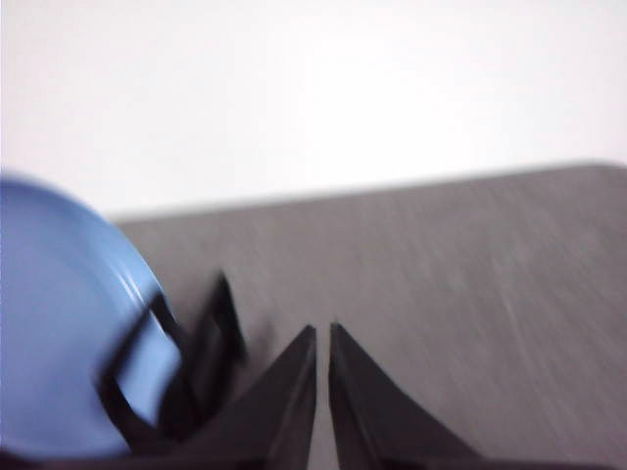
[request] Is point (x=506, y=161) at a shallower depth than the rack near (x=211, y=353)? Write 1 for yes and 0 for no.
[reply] 0
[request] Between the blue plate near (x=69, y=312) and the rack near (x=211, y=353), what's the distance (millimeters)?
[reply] Just about 113 millimeters.
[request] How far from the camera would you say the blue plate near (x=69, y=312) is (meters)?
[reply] The depth is 0.328 meters.
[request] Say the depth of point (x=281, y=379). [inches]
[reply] Somewhere near 3.5 inches.
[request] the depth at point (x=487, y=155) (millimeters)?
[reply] The camera is 724 millimeters from point (x=487, y=155).
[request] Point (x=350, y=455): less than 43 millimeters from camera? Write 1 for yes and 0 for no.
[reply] 0
